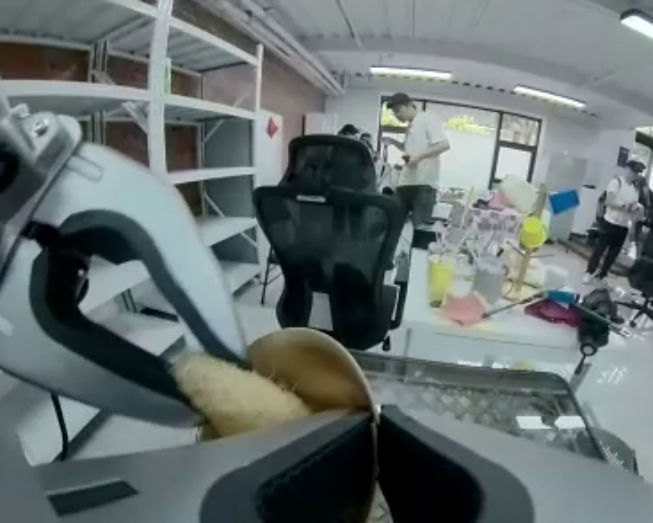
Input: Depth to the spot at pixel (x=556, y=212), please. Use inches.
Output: approximately 20.8 in
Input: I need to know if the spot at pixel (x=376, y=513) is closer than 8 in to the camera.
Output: no
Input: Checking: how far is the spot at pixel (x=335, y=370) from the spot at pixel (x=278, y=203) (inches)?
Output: approximately 30.4 in
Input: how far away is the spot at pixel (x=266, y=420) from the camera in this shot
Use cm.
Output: approximately 8.7 cm
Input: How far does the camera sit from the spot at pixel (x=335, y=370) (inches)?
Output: approximately 5.0 in
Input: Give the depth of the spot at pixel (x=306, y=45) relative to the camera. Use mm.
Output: approximately 3065 mm
